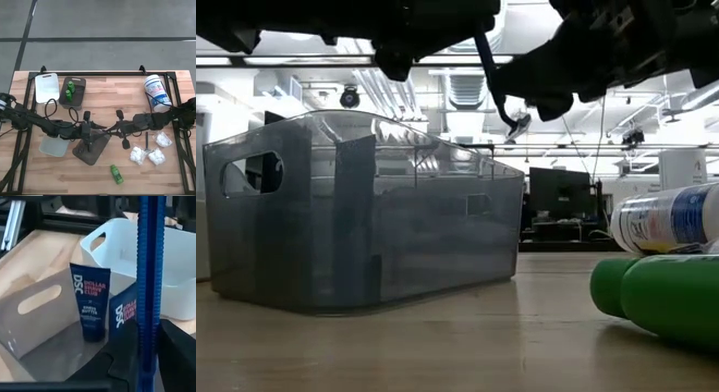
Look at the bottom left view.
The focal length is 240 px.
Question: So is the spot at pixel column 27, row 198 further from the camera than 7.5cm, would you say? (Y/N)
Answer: Y

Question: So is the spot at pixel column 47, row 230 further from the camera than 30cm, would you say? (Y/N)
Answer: Y

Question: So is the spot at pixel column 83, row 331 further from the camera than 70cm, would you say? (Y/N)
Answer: N

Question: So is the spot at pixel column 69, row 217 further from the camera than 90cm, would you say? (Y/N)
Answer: N

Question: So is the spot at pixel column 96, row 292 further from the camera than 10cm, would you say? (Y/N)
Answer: Y

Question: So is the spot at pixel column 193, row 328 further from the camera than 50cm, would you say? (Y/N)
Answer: N

